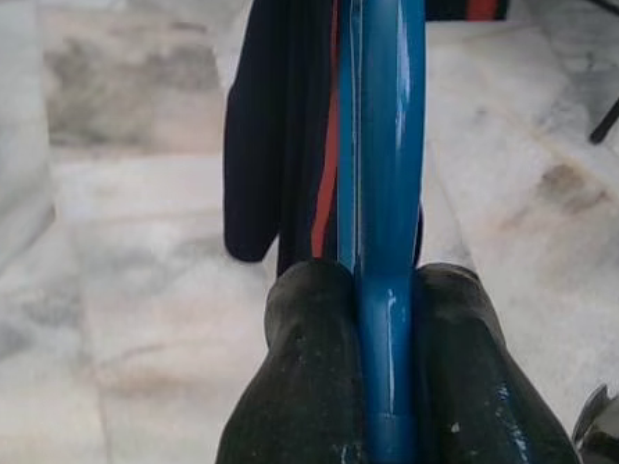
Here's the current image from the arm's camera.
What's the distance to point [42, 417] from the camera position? about 75.4 cm
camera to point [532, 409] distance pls about 6.0 cm
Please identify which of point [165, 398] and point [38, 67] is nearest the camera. point [165, 398]
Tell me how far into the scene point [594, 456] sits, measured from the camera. about 38.2 cm
